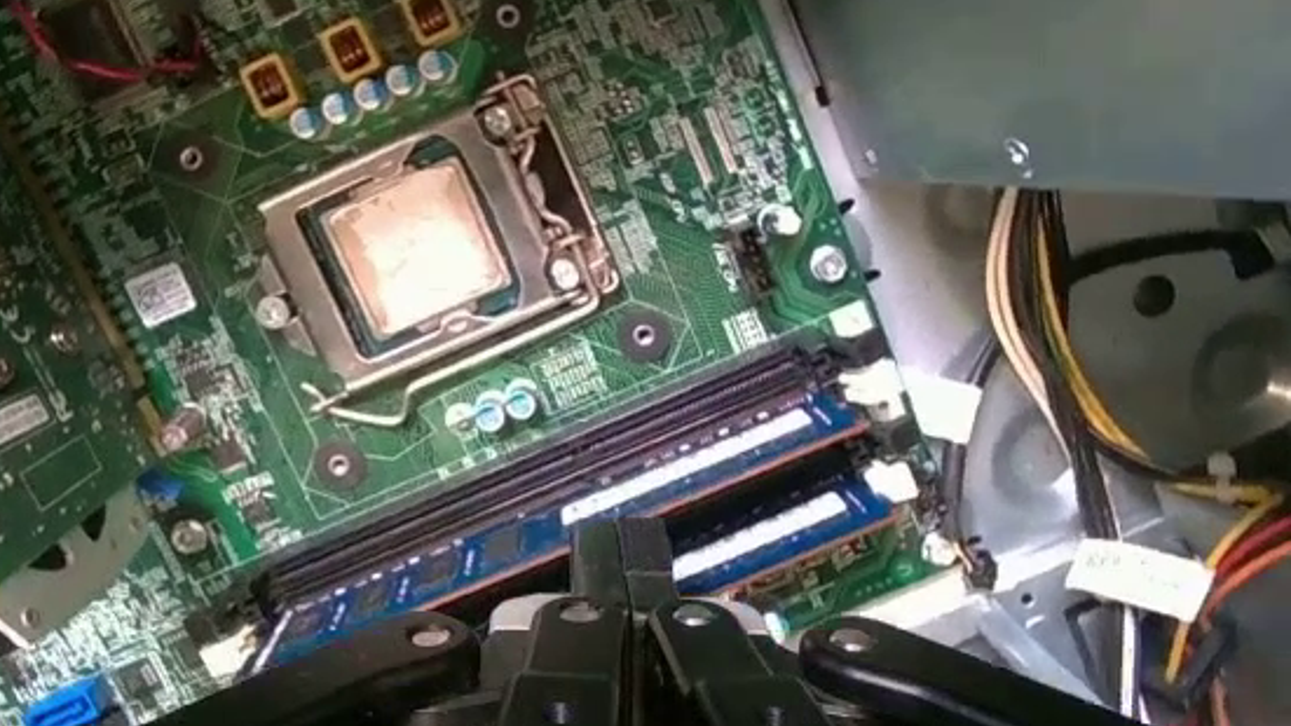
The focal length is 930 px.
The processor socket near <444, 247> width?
5.1 cm
